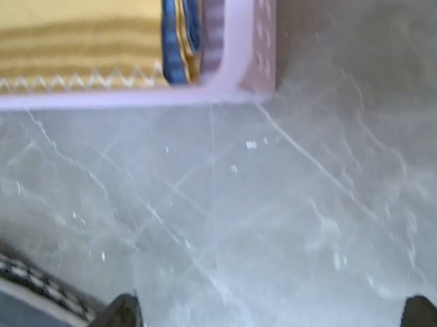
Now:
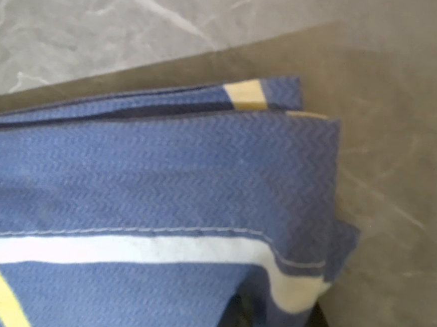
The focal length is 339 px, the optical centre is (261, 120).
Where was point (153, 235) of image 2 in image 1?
out of view
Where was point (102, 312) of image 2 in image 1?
out of view
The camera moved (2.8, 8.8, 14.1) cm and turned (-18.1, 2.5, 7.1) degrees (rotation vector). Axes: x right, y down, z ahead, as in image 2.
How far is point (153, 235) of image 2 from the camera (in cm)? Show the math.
In image 1: out of view, so can't triangulate
Estimated depth ≈ 8.8 cm
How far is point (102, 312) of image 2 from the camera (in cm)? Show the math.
In image 1: out of view, so can't triangulate
Estimated depth ≈ 9.8 cm
